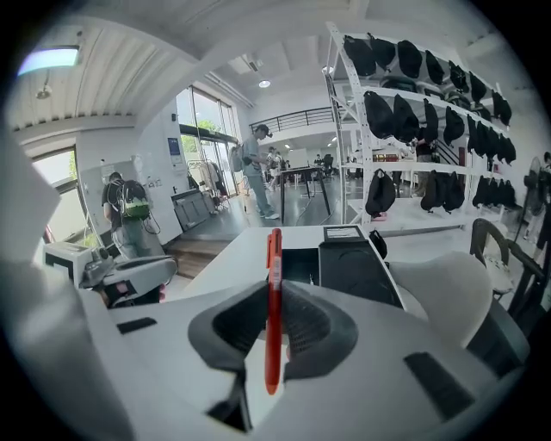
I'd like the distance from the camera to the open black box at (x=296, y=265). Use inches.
around 14.9 inches
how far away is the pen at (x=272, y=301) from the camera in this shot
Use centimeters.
around 10.0 centimeters
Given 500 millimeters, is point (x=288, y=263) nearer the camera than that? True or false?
true
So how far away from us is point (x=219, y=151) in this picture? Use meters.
around 4.277 meters
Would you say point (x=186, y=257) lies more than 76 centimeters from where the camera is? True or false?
true
